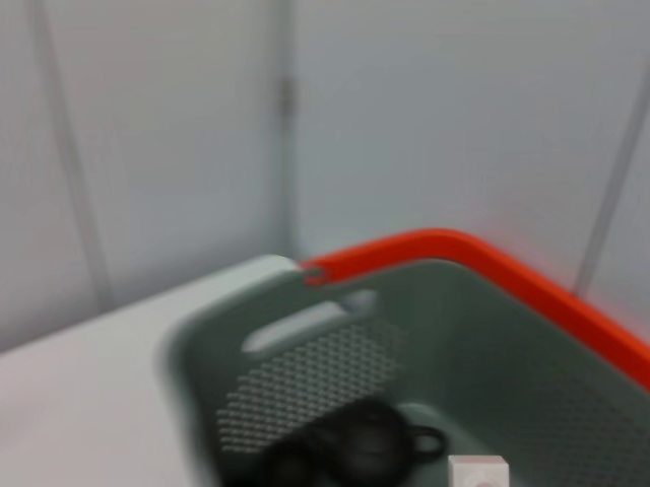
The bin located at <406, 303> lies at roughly 0.516 m from the camera.
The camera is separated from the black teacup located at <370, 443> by 0.490 m.
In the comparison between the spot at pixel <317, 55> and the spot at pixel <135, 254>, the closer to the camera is the spot at pixel <317, 55>.
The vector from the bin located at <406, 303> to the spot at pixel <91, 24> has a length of 0.389 m.
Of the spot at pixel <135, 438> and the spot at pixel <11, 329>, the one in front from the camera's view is the spot at pixel <135, 438>.
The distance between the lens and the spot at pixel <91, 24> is 0.579 m.
